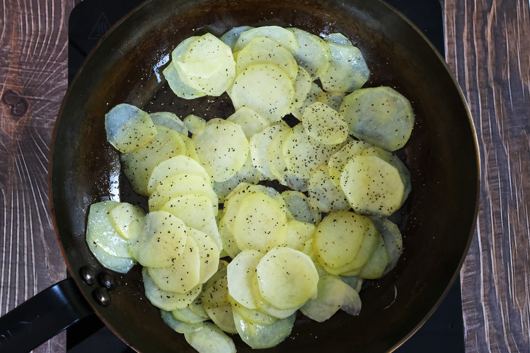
* **the surface at 56,262 depth (meters):** 0.38
* **the surface at 54,54 to the raw potato slice at pixel 379,117 straight line (meters):** 0.23
* **the surface at 145,168 / the surface at 56,262 distance (meters):** 0.09
* **the raw potato slice at pixel 379,117 z-depth (meters):** 0.37
